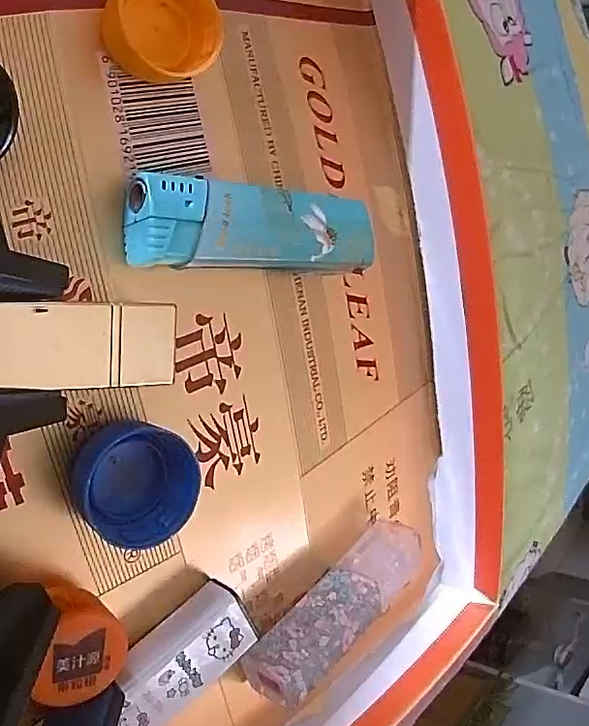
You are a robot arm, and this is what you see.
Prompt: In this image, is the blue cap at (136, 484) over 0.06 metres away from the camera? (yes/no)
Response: yes

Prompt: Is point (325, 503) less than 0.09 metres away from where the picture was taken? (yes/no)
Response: no

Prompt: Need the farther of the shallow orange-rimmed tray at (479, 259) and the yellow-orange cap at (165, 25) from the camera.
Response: the shallow orange-rimmed tray

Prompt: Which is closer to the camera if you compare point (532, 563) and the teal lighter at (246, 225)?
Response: the teal lighter at (246, 225)

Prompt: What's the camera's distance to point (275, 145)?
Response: around 0.171 metres

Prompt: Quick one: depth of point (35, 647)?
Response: around 0.104 metres

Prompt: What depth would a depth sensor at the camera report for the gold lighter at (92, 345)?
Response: around 0.116 metres

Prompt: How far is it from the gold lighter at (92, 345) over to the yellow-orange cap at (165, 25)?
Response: around 0.082 metres

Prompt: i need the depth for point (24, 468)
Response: around 0.126 metres

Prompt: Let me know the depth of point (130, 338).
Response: around 0.122 metres

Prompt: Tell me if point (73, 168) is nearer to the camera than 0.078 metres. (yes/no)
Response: no

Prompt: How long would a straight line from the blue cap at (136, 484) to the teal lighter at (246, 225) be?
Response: around 0.070 metres

